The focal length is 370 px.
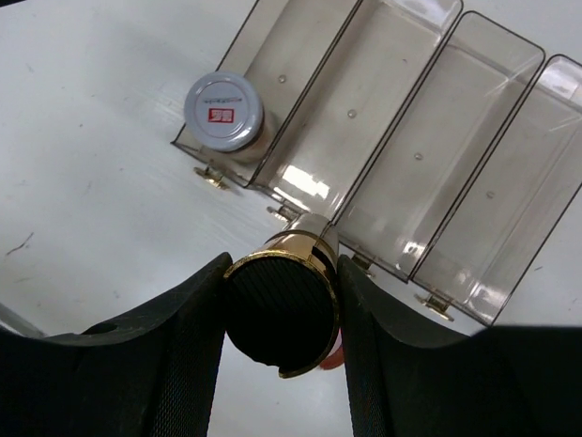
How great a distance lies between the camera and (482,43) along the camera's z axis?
34.0cm

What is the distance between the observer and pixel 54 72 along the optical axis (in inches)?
15.79

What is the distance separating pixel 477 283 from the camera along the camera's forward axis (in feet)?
1.191

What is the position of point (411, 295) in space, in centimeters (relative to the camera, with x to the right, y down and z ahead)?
(12.2, 7.8, 37.1)

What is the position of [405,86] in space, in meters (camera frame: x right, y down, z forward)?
(0.114, -0.132, 0.364)

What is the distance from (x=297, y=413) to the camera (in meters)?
0.386

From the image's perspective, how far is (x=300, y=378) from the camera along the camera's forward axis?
38.5 cm

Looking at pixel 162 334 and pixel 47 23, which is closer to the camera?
pixel 162 334

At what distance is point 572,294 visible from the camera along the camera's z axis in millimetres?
353

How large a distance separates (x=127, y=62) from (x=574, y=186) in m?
0.474

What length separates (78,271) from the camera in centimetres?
40.6

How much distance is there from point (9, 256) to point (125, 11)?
0.975ft

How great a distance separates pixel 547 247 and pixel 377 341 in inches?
14.57

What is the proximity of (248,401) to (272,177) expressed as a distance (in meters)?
0.238

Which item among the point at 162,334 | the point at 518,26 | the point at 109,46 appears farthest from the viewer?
the point at 109,46

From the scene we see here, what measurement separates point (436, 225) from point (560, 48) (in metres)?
0.210

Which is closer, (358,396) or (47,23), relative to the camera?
(358,396)

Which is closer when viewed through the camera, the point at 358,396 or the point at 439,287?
the point at 358,396

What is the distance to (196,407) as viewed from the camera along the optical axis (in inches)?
3.87

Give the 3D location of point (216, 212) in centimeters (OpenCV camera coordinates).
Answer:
(-7.8, -0.6, 38.8)

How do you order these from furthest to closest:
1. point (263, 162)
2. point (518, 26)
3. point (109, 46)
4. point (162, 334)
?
point (109, 46)
point (518, 26)
point (263, 162)
point (162, 334)

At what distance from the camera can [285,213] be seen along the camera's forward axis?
343mm

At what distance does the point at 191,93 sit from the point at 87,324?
28.5cm
